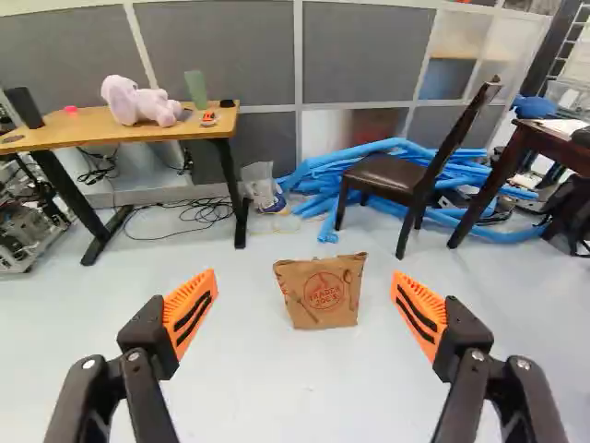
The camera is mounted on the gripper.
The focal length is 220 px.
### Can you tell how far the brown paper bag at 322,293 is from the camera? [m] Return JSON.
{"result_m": 0.970}

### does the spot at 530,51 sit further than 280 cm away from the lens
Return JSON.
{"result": false}

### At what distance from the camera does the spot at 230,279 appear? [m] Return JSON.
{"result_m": 1.226}

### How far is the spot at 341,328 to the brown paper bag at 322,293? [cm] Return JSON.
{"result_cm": 20.0}

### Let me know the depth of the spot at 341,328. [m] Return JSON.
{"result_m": 1.015}

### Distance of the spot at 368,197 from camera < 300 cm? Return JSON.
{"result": true}

